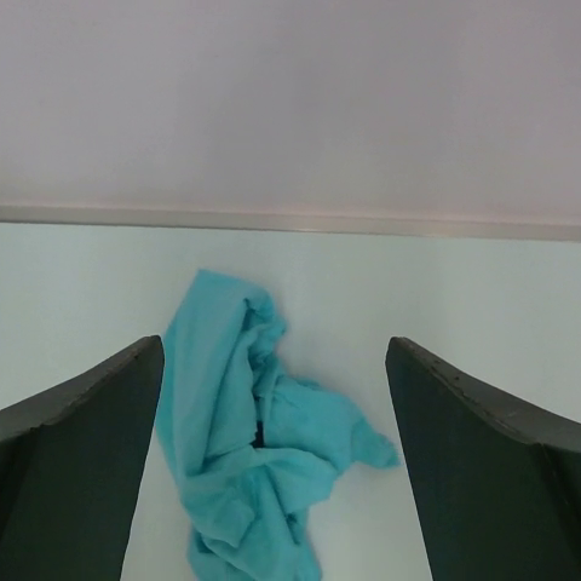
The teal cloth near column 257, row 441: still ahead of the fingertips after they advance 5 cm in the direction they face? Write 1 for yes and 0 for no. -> 1
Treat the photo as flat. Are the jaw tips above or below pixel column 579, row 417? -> In the photo, the jaw tips are above pixel column 579, row 417.
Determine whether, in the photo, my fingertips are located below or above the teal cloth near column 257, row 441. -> The fingertips appear above the teal cloth near column 257, row 441 in the photo.
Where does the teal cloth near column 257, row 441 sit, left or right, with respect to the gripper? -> From what I can see, left.
